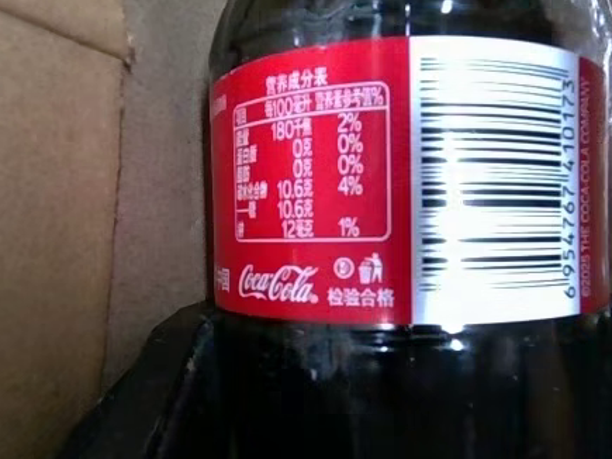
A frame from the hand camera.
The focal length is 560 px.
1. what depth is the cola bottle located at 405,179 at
The depth is 6.3 cm.
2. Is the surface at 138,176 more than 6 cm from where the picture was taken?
yep
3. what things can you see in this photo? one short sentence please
there's a bottle of dark cola with a red label, some brown cardboard beside it, and a shiny black thing at the lower left.
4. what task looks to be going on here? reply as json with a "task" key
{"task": "possibly picking up or handling a cola bottle next to some cardboard"}
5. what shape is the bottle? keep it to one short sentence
it's rounded, roughly like a cylinder.
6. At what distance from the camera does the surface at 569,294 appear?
Roughly 6.7 cm from the viewpoint.
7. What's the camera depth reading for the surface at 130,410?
It's 6.5 cm away.
